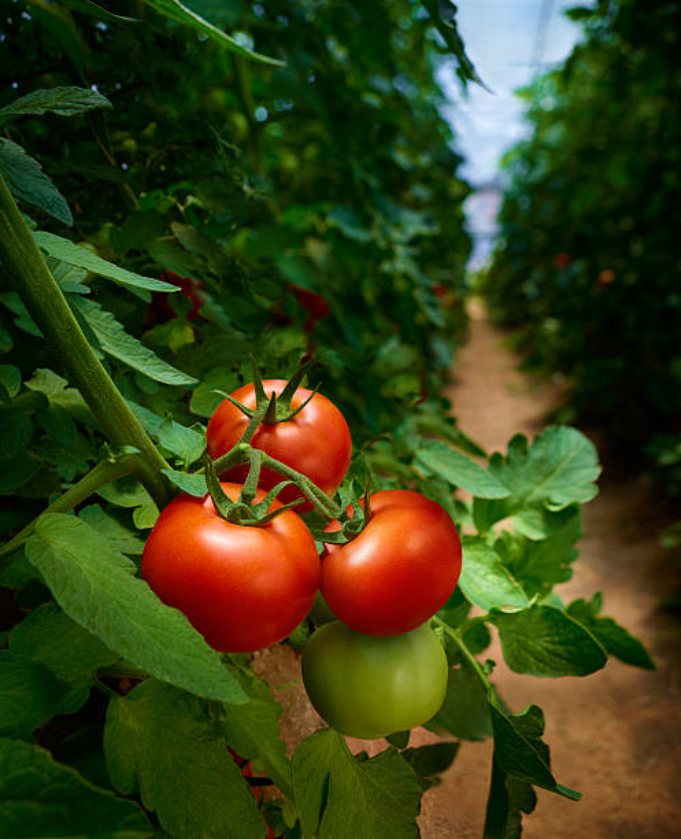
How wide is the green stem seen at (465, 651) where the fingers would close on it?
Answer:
0.4 cm
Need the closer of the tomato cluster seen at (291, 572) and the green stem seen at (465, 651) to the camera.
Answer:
The tomato cluster
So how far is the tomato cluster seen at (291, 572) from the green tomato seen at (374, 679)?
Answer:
7.2 cm
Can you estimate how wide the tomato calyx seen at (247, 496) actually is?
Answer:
3.9 cm
